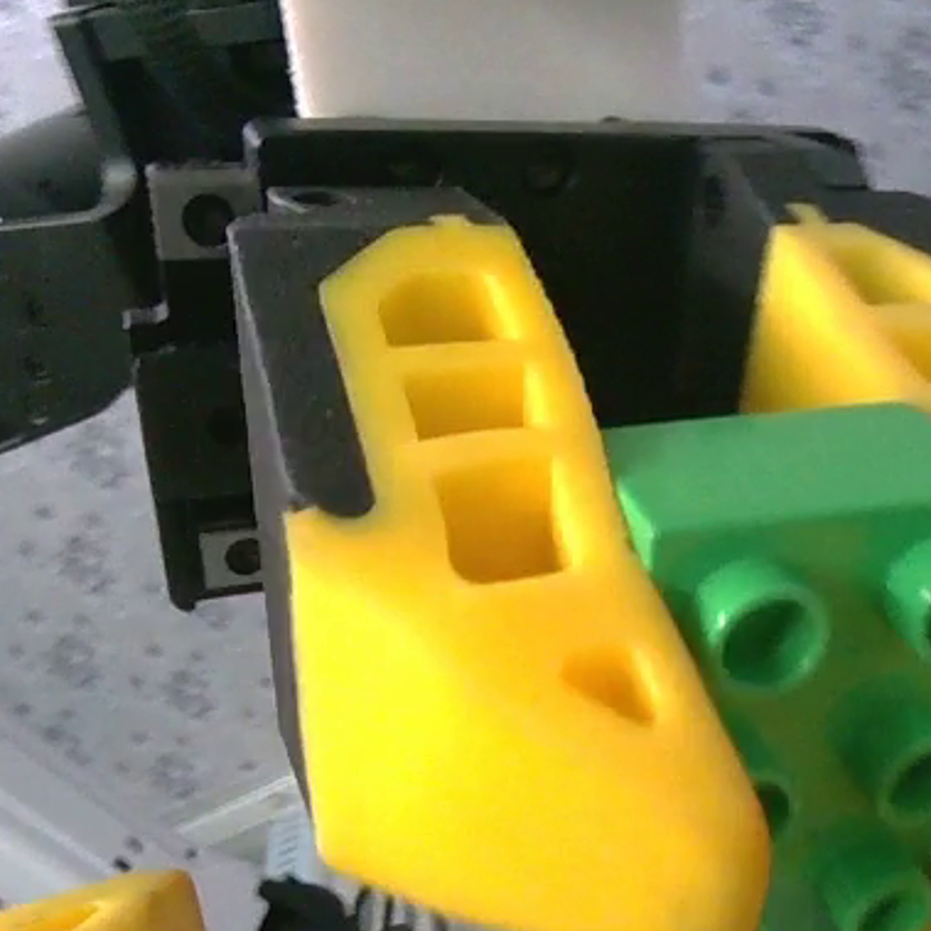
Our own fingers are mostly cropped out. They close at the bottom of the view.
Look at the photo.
(1) How far from the tips of my gripper is the green lego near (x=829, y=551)?
A. 0.7cm
B. 1.3cm
C. 2.5cm
D. 4.8cm
Solution: D
